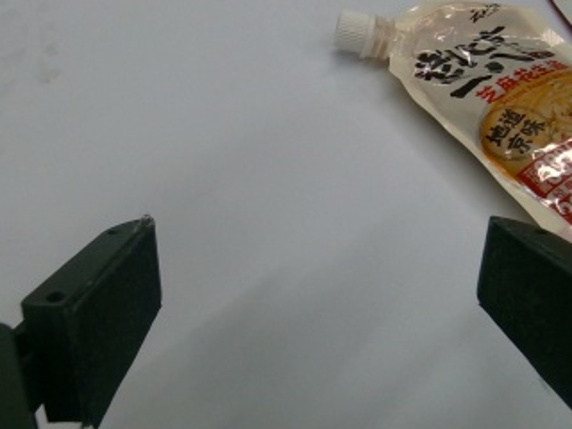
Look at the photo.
In this image, which is closer: the surface at (354, 159) or the surface at (428, 270)? Reply in plain English.
The nearer to the camera, of the surface at (354, 159) and the surface at (428, 270), is the surface at (428, 270).
Which one's nearer, the surface at (242, 27) or the surface at (503, 272)? Reply in plain English.
From the camera's viewpoint, the closer of the surface at (242, 27) and the surface at (503, 272) is the surface at (503, 272).
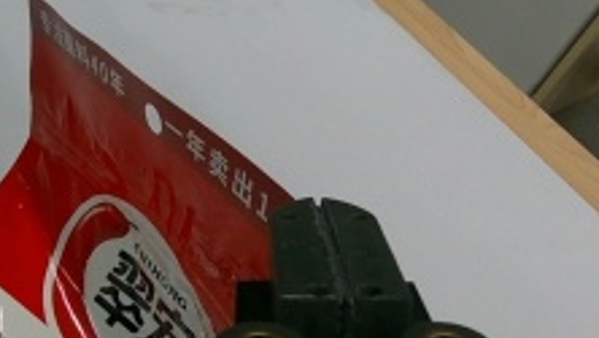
In this image, which is closer: the surface at (300, 242) or the surface at (227, 93)? Reply in plain English.
The nearer to the camera, of the surface at (300, 242) and the surface at (227, 93), is the surface at (300, 242).
Which one's nearer, the surface at (495, 298) or the surface at (559, 31)? Reply in plain English.
From the camera's viewpoint, the closer of the surface at (495, 298) and the surface at (559, 31) is the surface at (495, 298).
